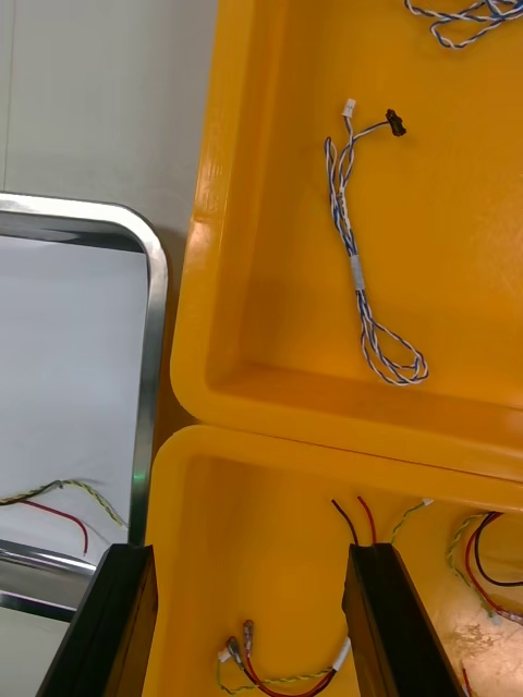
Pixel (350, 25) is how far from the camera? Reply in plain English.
The range from the camera to pixel (350, 25) is 9.0 inches.
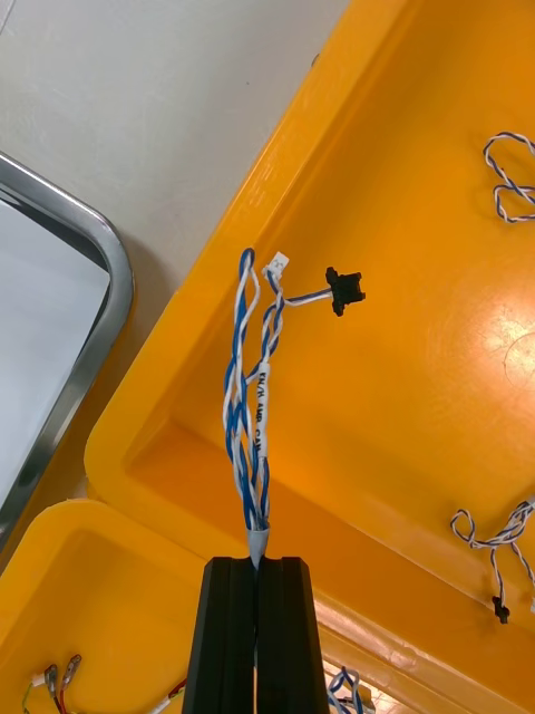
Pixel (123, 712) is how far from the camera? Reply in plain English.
The range from the camera to pixel (123, 712) is 11.4 inches.
